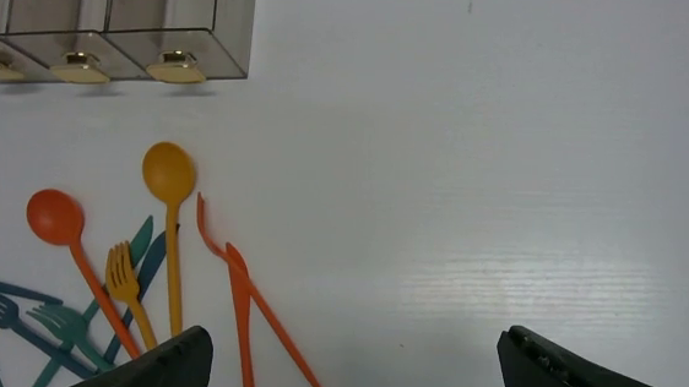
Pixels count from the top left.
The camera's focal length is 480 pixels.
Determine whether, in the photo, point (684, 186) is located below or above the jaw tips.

above

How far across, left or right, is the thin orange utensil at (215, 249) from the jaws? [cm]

10.4 centimeters left

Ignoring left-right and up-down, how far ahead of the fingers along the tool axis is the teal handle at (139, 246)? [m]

0.173 meters

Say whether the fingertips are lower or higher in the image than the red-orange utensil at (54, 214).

lower

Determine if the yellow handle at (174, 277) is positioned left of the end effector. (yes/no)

yes

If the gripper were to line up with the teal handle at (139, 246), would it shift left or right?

left

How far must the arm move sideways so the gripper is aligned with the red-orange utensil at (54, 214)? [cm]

23.7 centimeters left

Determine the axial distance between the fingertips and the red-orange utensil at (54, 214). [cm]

19.7 centimeters

